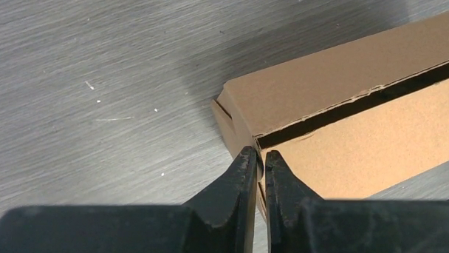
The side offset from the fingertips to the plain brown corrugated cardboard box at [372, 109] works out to 0.067 m right.
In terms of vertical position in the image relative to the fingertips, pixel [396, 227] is further down.
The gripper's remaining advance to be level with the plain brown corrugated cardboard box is 0.043 m.
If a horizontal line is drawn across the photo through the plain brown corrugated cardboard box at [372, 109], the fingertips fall below it.
